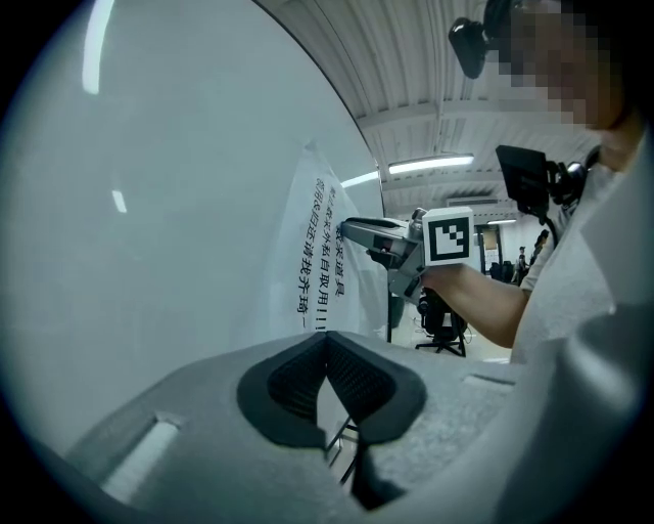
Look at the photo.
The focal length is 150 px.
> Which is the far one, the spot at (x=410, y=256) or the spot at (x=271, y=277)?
spot at (x=410, y=256)
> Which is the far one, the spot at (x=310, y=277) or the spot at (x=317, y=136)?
spot at (x=317, y=136)
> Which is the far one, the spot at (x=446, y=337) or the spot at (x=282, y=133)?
spot at (x=446, y=337)
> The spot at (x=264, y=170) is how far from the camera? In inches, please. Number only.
5.0
